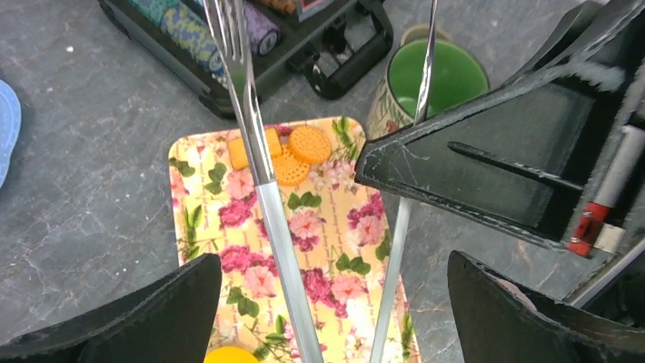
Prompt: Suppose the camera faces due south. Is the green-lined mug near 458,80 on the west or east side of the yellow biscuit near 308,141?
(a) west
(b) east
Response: a

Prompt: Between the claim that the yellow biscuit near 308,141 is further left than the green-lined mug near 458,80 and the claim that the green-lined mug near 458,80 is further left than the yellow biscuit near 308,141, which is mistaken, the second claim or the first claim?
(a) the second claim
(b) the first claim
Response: a

